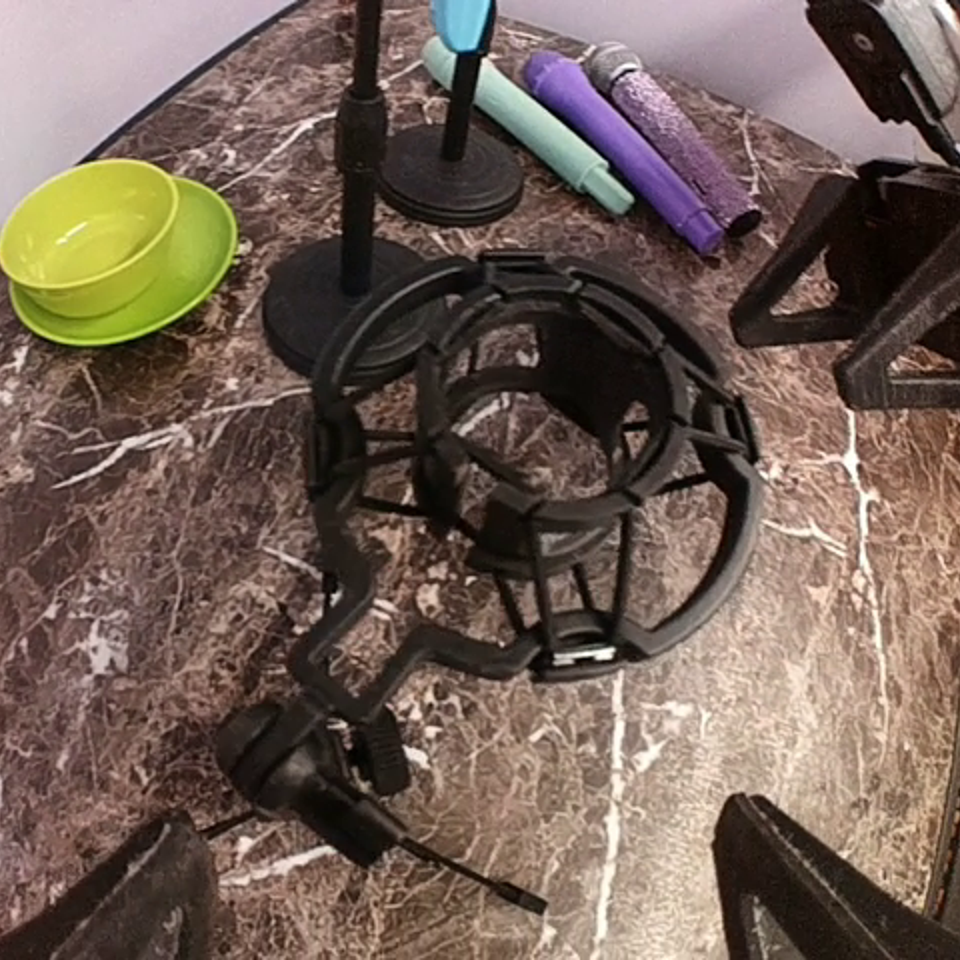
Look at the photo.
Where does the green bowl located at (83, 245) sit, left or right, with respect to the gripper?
left
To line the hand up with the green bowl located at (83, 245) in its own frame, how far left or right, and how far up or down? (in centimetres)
23.9 cm left, 7.2 cm up
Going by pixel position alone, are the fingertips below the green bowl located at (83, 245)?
yes
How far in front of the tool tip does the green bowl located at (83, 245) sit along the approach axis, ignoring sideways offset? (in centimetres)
about 34.2 cm
